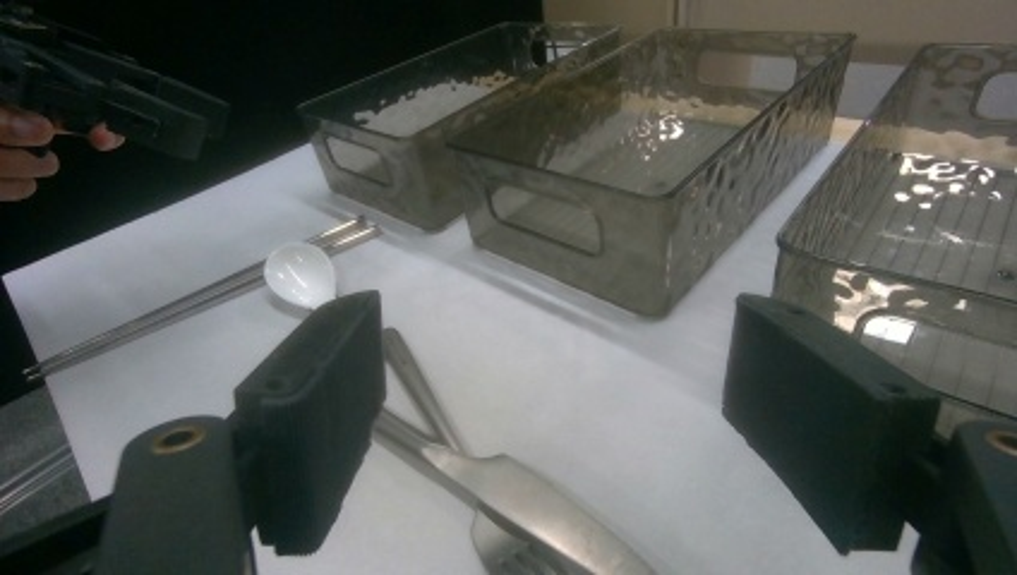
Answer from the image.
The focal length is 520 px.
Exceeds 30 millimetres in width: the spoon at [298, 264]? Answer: Yes
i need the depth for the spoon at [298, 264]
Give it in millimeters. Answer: ~355 millimetres
